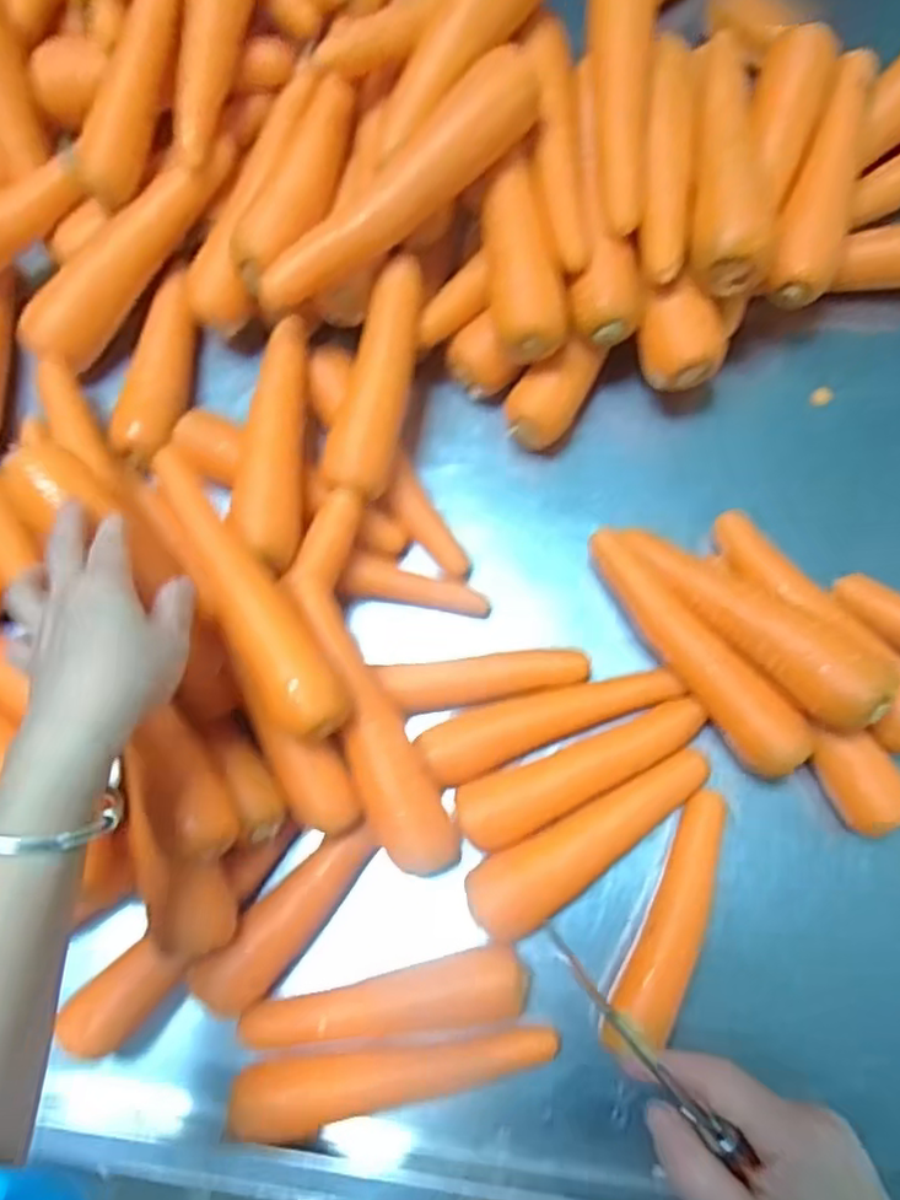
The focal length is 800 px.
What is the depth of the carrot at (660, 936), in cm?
47.1
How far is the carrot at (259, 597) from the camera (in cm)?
43.9
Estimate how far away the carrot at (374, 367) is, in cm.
49.6
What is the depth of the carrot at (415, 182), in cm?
47.1
